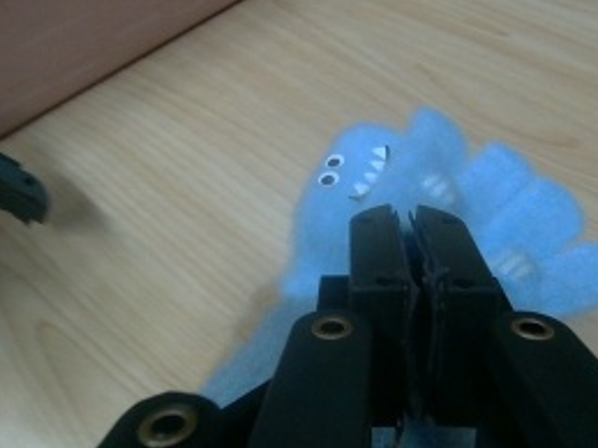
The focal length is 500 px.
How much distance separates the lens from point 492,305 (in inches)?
2.92

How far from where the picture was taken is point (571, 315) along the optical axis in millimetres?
178

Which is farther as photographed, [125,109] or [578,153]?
[125,109]

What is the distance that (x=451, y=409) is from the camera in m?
0.078

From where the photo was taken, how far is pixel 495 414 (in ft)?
0.226

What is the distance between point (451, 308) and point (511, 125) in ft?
0.651

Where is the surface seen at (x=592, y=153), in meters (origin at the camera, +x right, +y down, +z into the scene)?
(0.140, -0.034, 0.226)

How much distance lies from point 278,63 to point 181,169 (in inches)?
3.58

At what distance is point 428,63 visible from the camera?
0.279 metres

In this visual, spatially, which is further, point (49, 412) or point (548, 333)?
point (49, 412)

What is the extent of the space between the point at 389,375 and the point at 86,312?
16.3 centimetres

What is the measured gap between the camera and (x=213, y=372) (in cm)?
18.7

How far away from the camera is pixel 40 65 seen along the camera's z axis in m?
0.271

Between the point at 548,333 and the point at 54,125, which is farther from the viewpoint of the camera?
the point at 54,125

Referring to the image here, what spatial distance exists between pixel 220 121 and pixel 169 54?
0.074m

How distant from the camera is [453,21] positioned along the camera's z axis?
301 mm

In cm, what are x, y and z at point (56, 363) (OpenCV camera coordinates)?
(-9.0, 5.3, 19.7)
